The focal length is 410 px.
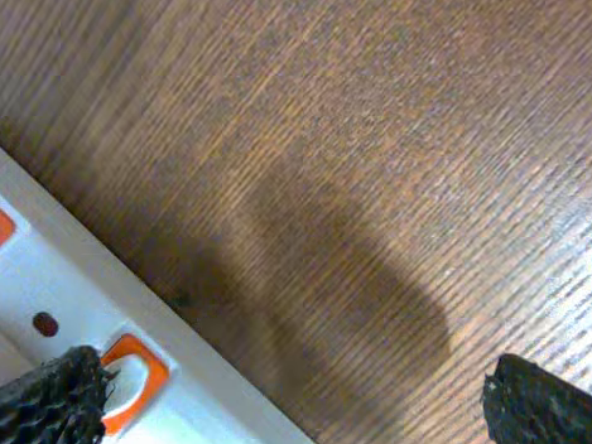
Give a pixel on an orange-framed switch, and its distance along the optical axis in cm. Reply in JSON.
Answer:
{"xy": [140, 366], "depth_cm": 10.1}

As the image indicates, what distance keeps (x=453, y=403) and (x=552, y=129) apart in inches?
3.01

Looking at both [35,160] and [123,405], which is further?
[35,160]

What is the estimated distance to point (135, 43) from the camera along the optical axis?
114 mm

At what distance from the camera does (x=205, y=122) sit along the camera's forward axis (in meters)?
0.113

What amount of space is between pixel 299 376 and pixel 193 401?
31mm

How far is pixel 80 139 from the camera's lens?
0.119 m

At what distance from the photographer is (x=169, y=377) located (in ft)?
0.333

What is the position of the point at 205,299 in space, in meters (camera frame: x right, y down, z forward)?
(-0.026, 0.022, 0.119)

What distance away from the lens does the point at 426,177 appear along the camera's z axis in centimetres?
10.5

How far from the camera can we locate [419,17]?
101mm

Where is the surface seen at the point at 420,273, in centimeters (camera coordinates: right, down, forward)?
(3.3, 1.4, 10.9)

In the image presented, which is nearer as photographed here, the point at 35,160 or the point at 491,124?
the point at 491,124

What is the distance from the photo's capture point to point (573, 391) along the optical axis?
0.072 m

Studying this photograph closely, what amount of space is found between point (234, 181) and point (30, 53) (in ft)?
0.234

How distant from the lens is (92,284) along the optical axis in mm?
103
